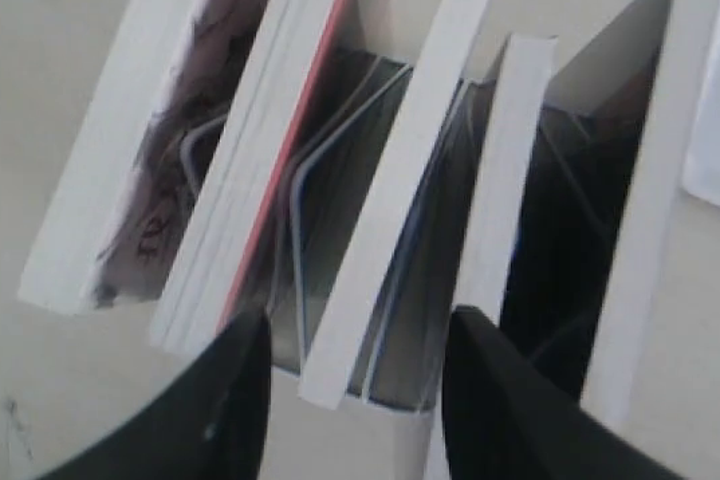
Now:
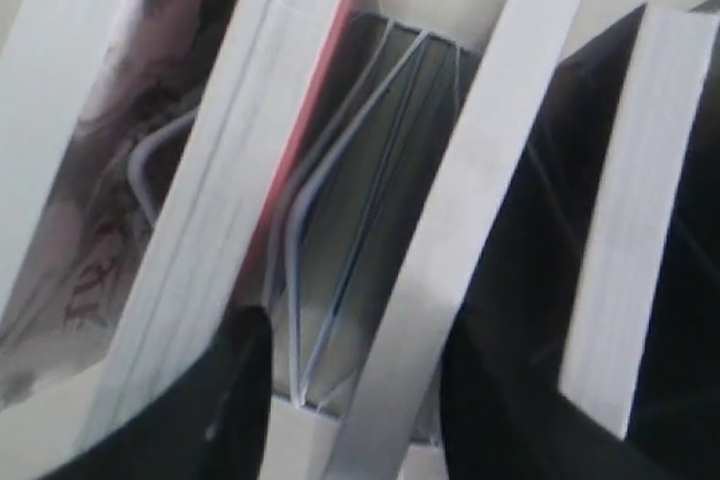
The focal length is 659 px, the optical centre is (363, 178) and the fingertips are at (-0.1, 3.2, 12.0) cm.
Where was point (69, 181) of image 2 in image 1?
[146, 152]
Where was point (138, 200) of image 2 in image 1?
[186, 176]
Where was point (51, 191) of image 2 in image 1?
[135, 157]
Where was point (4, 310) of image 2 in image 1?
[104, 235]
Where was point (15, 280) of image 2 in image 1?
[111, 218]
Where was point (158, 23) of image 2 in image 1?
[202, 52]
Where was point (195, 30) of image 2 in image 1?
[225, 58]
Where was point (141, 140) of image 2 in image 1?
[189, 132]
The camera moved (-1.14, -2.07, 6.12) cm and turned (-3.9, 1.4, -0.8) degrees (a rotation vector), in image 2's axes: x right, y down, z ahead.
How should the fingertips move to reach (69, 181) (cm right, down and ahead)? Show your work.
Match in image 1: (146, 152)
Lens distortion: small
With the camera's turn undone = (146, 152) rotated by (3.9, -1.4, 0.8) degrees = (128, 103)
Shift in y = 103 - 181 = -78 px
Pixels from centre = 103 - 178 = -75 px
Depth = (focal length * move down - pixels from centre * move ahead) / shift = (659 * (-2.07) - (-75) * 6.12) / (-78) = (-1364.13 - (-459)) / (-78) = -905.13 / (-78) = 11.6 cm
Right of the camera = (x - centre x) * depth / focal length = (69 - 363) * 11.6 / 659 = -5.2 cm
Down from the camera = (y - centre y) * depth / focal length = (181 - 178) * 11.6 / 659 = 0.1 cm
From the fingertips = (right, down, depth) - fingertips = (-5.2, 0.1, 11.6) - (-0.1, 3.2, 12.0) = (-5.1, -3.1, -0.4) cm
Between the fingers? no
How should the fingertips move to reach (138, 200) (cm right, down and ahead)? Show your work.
Match in image 1: (186, 176)
Lens distortion: small
With the camera's turn undone = (186, 176) rotated by (3.9, -1.4, 0.8) degrees = (168, 128)
Shift in y = 128 - 200 = -72 px
Pixels from centre = 128 - 178 = -50 px
Depth = (focal length * move down - pixels from centre * move ahead) / shift = (659 * (-2.07) - (-50) * 6.12) / (-72) = (-1364.13 - (-306)) / (-72) = -1058.13 / (-72) = 14.7 cm
Right of the camera = (x - centre x) * depth / focal length = (138 - 363) * 14.7 / 659 = -5.0 cm
Down from the camera = (y - centre y) * depth / focal length = (200 - 178) * 14.7 / 659 = 0.5 cm
From the fingertips = (right, down, depth) - fingertips = (-5.0, 0.5, 14.7) - (-0.1, 3.2, 12.0) = (-4.9, -2.7, 2.7) cm
Between the fingers? no
